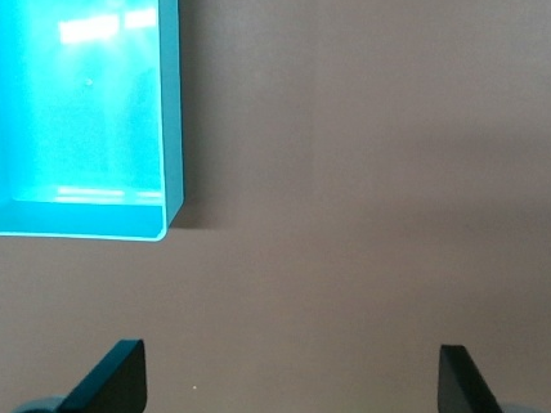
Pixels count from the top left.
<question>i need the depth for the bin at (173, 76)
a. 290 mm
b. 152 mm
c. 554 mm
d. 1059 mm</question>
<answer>c.</answer>
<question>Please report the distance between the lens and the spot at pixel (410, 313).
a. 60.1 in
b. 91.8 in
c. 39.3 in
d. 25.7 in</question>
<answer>d.</answer>
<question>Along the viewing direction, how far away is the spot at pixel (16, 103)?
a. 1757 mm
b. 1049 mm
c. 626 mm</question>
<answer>c.</answer>
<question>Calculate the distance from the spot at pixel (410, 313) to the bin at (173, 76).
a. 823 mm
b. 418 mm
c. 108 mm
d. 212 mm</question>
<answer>b.</answer>
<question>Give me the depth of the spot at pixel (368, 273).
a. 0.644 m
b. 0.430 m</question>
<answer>a.</answer>
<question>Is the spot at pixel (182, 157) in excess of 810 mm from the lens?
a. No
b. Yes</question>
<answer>a.</answer>
